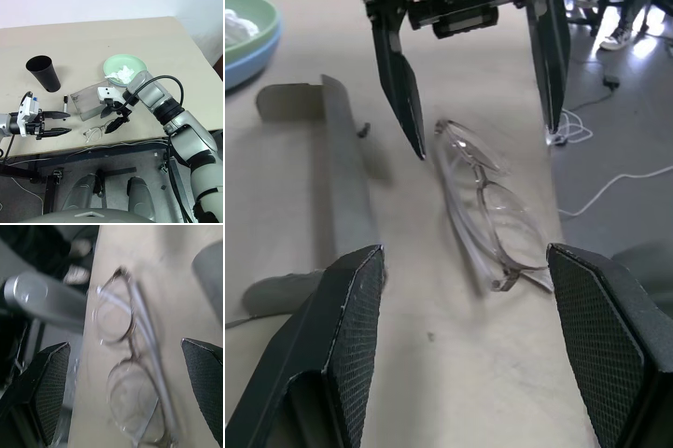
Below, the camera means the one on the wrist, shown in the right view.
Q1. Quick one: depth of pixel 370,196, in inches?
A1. approximately 8.1 in

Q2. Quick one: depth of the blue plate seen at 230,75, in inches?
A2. approximately 9.7 in

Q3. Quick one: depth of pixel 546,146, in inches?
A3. approximately 10.0 in

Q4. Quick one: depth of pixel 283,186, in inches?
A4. approximately 8.0 in

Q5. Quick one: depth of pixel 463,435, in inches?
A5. approximately 5.0 in

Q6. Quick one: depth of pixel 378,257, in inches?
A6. approximately 4.1 in

